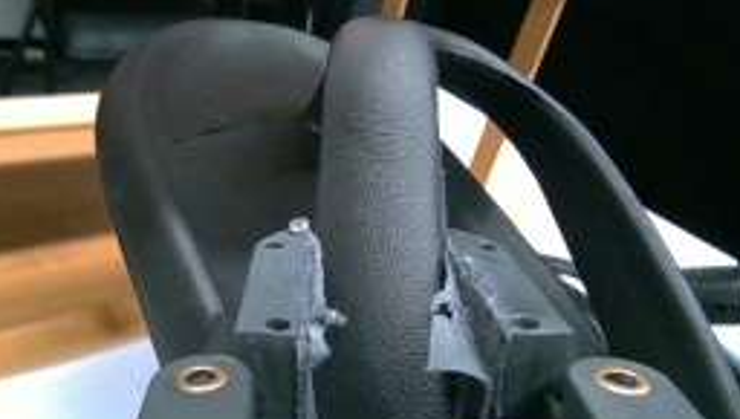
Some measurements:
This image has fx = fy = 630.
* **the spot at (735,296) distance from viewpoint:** 35.8 cm.
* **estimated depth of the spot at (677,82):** 119.2 cm.
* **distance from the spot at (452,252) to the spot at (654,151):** 125.0 cm.
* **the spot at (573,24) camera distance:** 133.5 cm.
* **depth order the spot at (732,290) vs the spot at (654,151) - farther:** The spot at (654,151).
